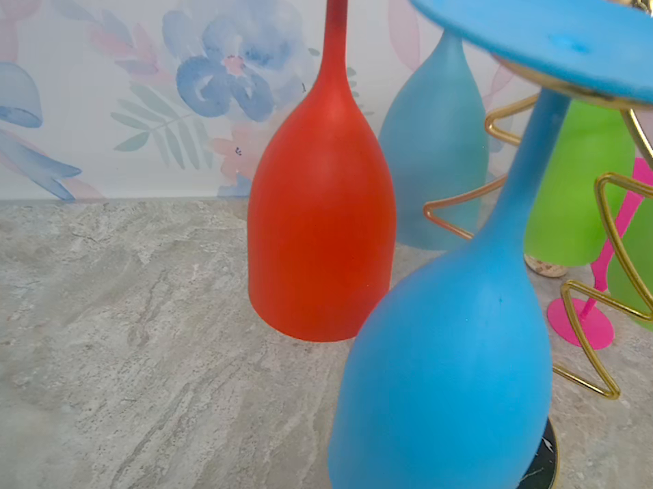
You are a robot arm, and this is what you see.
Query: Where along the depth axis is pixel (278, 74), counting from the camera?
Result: 57.9 centimeters from the camera.
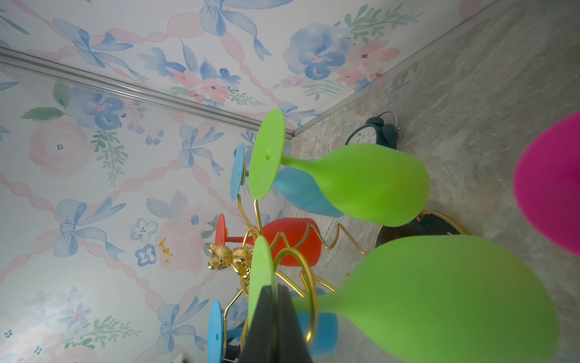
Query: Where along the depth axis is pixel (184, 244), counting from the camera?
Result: 67.6 centimeters from the camera.
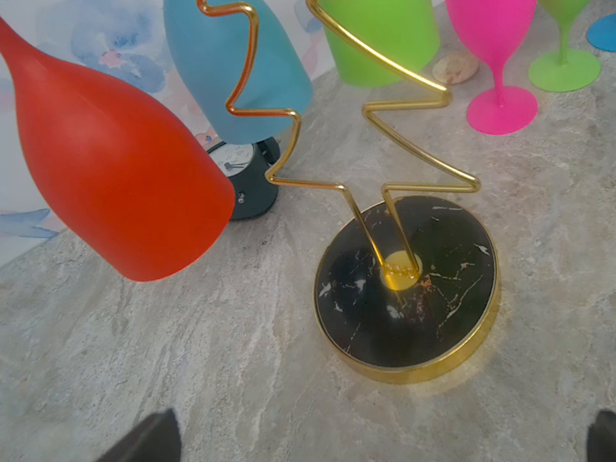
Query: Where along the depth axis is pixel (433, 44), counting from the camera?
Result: 28.3 centimeters from the camera.
